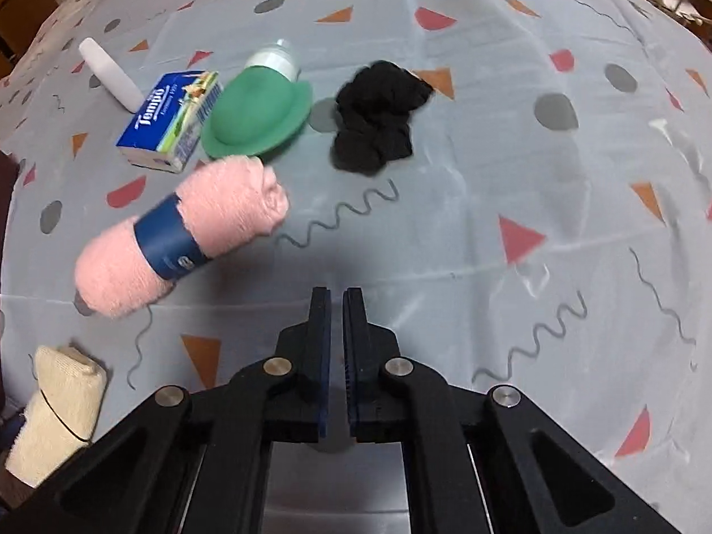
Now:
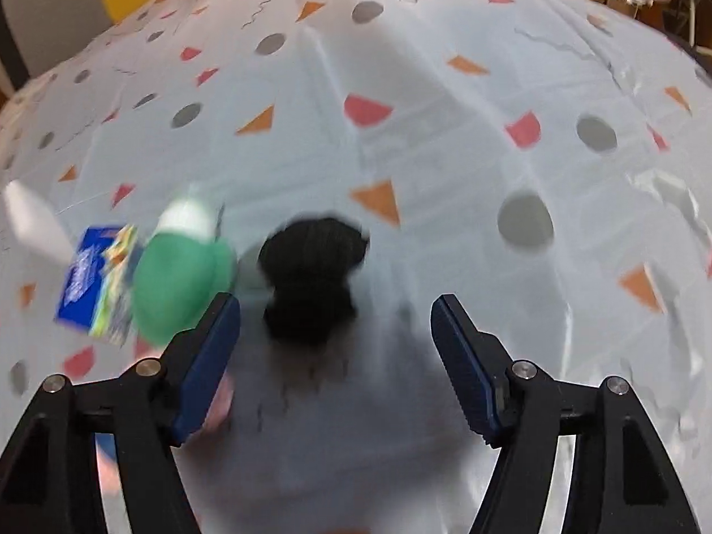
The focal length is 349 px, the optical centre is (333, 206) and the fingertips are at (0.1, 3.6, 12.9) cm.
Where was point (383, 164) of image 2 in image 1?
[444, 57]
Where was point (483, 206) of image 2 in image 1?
[523, 95]
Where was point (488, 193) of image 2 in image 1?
[528, 89]
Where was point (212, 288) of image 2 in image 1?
[287, 117]
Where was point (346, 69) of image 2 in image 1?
out of view
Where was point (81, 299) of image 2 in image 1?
[155, 122]
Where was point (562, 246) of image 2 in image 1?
[584, 139]
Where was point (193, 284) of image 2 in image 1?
[271, 110]
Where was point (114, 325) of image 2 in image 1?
[178, 150]
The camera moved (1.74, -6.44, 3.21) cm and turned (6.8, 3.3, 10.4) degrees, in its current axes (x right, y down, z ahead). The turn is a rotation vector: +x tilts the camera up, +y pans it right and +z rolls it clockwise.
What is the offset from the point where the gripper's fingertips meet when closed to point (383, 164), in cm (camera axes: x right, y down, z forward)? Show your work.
Match in image 1: (444, 57)
Lens distortion: too large to triangulate
Depth ≈ 20.1 cm
Right of the camera = (x − centre x) × depth / focal length = (383 − 333) × 20.1 / 349 = 2.9 cm
Down from the camera = (y − centre y) × depth / focal length = (164 − 206) × 20.1 / 349 = -2.4 cm
From the fingertips = (right, down, depth) − fingertips = (2.9, -2.4, 20.1) − (0.1, 3.6, 12.9) = (2.8, -6.0, 7.2) cm
If I closed now, would that point be between the fingertips? no
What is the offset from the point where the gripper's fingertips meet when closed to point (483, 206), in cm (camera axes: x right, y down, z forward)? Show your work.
Match in image 1: (523, 95)
Lens distortion: too large to triangulate
Depth ≈ 16.7 cm
Right of the camera ≈ 7.7 cm
Down from the camera ≈ 0.0 cm
From the fingertips = (right, down, depth) − fingertips = (7.7, 0.0, 16.7) − (0.1, 3.6, 12.9) = (7.6, -3.6, 3.8) cm
If I closed now, would that point be between the fingertips? no
